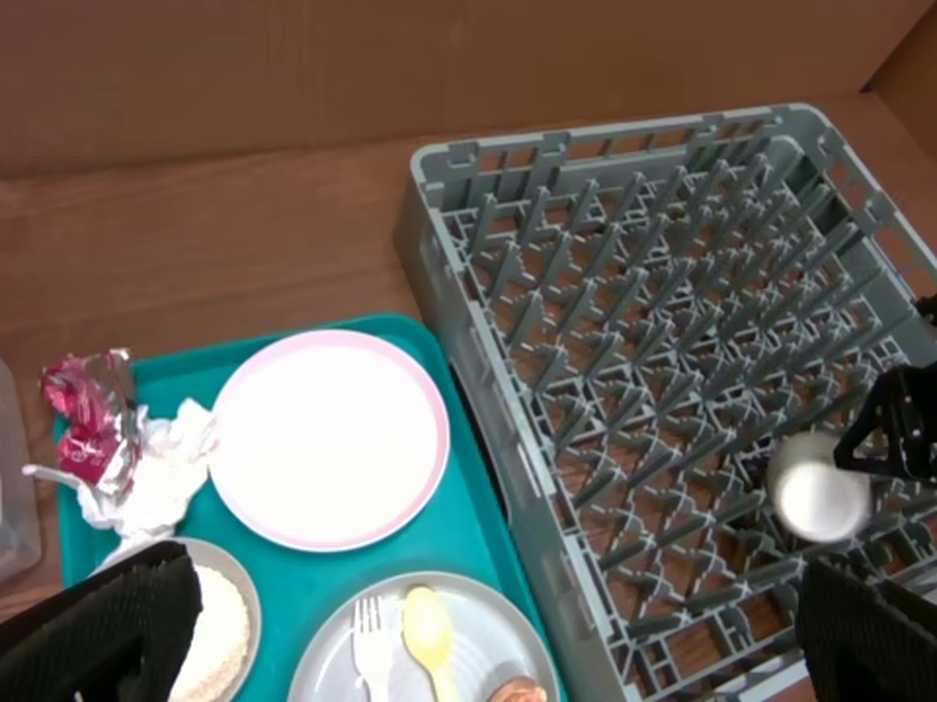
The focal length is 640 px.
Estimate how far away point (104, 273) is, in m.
0.551
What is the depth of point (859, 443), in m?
0.409
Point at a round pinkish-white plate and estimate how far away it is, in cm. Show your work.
Position in the image: (330, 408)
Edges: (219, 440), (448, 440)
Size in the image = 448 - 219 = 229 px
Physical size: about 17.8 cm
Distance from the camera = focal length * physical size / size in the image = 640 * 17.8 / 229 = 49.7 cm
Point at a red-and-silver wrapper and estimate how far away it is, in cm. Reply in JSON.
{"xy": [88, 383], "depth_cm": 44.5}
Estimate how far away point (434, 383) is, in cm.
56.0
